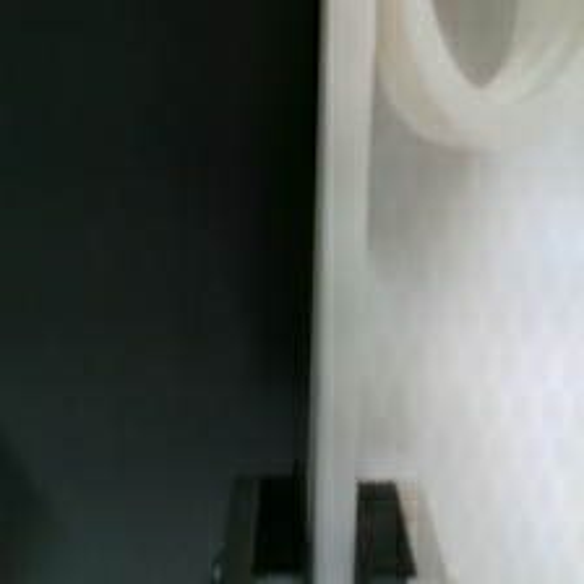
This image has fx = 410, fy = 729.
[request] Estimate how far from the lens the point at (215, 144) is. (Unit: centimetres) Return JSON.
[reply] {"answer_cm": 10.0}
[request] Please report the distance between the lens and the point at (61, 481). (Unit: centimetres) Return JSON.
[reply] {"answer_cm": 10.9}
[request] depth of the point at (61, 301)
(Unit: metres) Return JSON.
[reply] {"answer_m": 0.104}
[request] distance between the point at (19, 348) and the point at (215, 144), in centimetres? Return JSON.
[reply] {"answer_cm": 5.9}
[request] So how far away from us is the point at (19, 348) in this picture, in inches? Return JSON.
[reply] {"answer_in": 4.1}
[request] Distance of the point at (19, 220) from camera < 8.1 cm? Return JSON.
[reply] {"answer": false}
